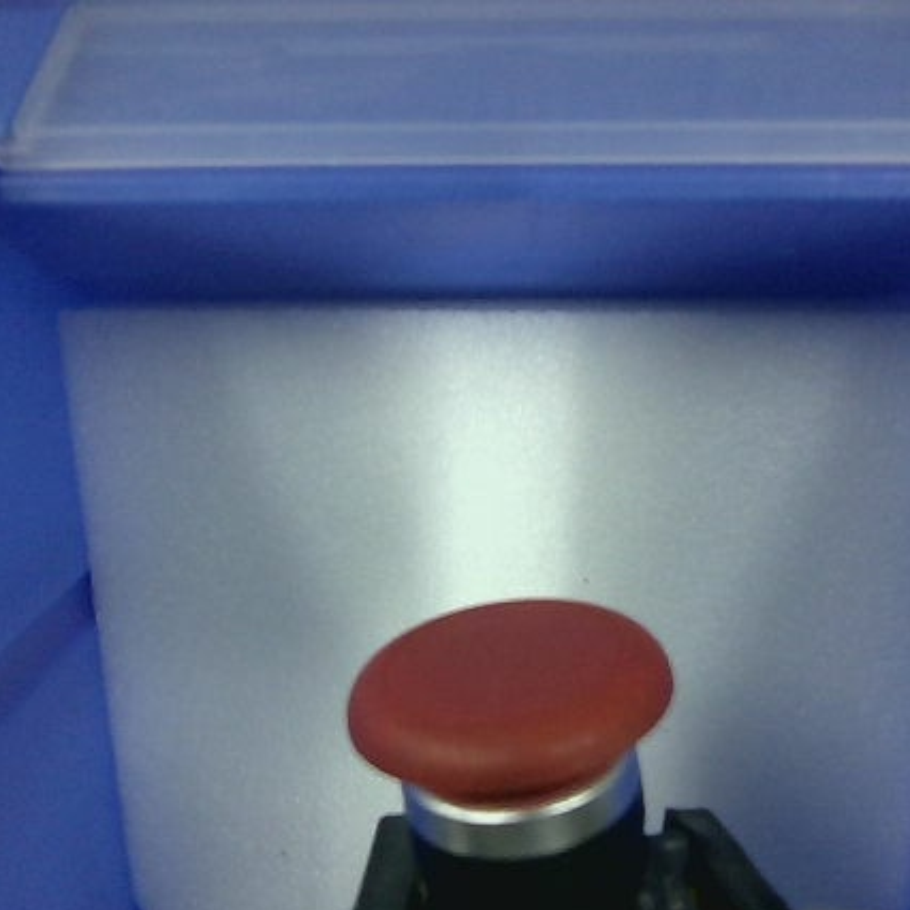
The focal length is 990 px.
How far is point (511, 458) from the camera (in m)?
0.193
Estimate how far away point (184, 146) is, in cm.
14.3
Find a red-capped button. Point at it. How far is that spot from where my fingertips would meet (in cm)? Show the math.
Where the fingertips would meet: pixel (547, 870), depth ≈ 16.0 cm
Red-capped button: pixel (505, 703), depth ≈ 12.8 cm
Forward = object depth - fingertip depth = 12.8 - 16.0 = -3.2 cm
Right of the fingertips ≈ -0.8 cm
Down from the fingertips ≈ -3.3 cm
Straight-line distance = √(forward² + right² + down²) = √((-3.2)² + (-0.8)² + (-3.3)²) = 4.7 cm
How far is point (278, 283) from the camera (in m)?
0.177
